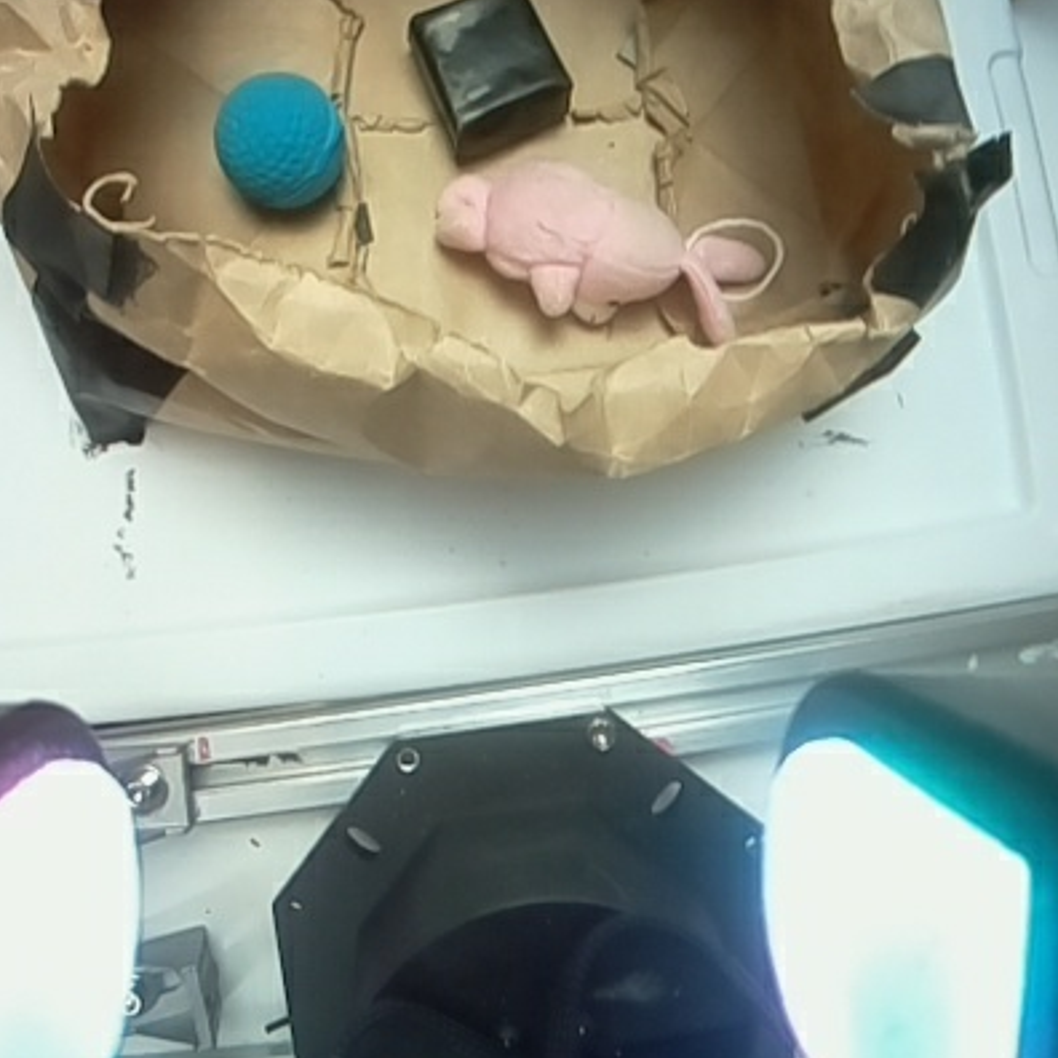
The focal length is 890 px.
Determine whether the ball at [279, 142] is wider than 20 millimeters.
Yes.
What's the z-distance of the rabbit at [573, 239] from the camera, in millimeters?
287 millimeters.
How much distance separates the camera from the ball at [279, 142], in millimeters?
282 millimeters.
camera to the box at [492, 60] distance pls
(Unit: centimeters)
29.2 centimeters.
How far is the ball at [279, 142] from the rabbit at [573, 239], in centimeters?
10.0 centimeters.
